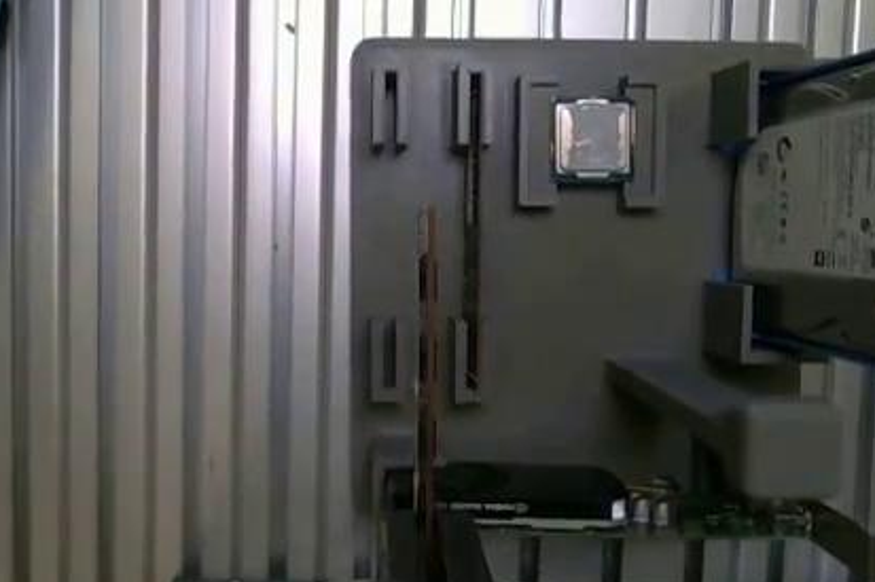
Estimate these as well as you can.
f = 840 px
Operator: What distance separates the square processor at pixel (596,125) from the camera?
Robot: 36.0 cm
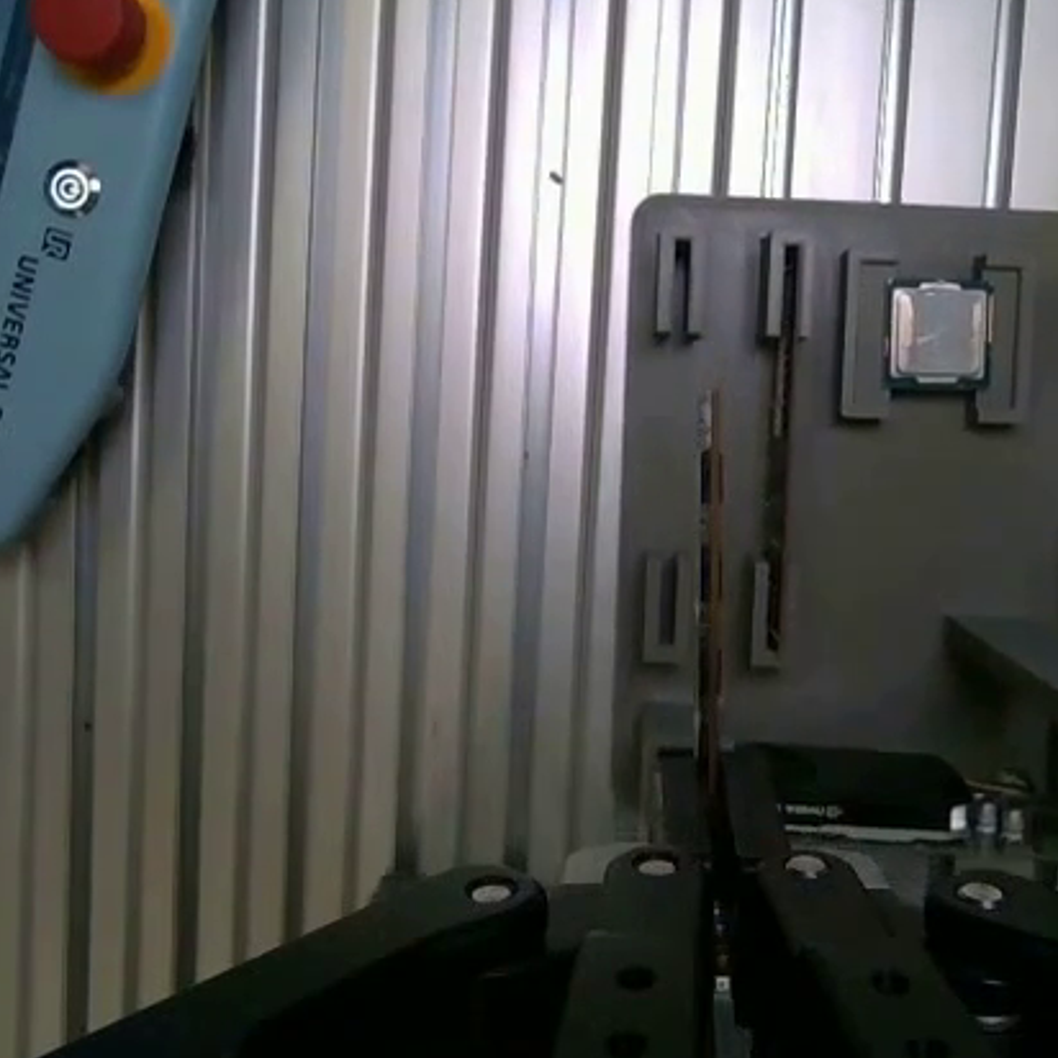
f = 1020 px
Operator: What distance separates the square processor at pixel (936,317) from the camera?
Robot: 34.0 cm
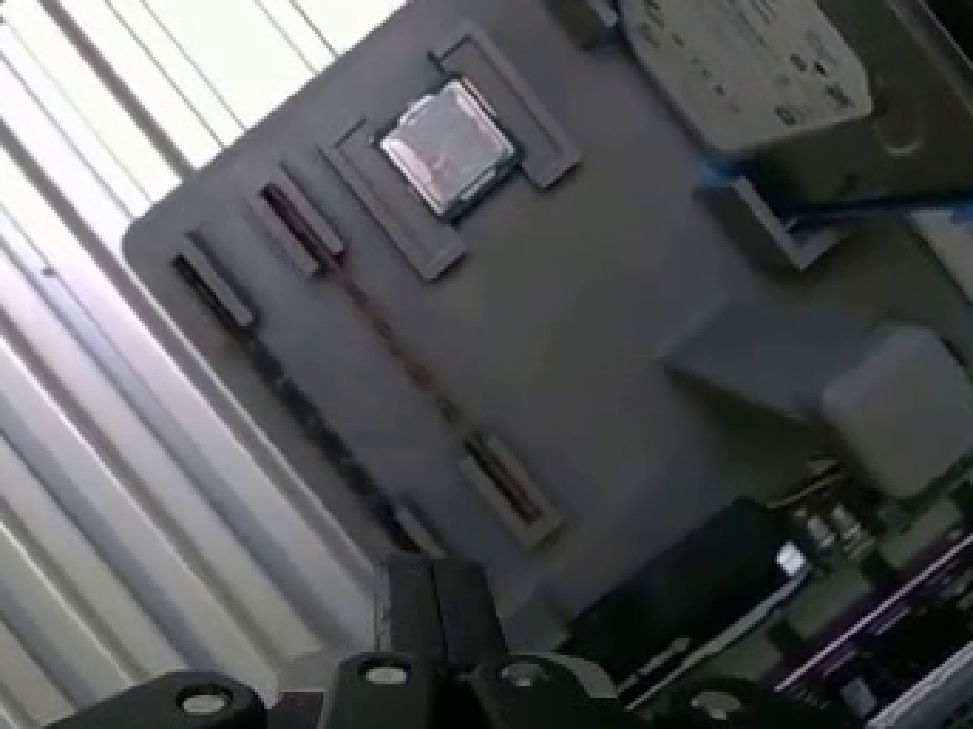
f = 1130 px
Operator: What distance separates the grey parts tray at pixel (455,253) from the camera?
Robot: 35.9 cm
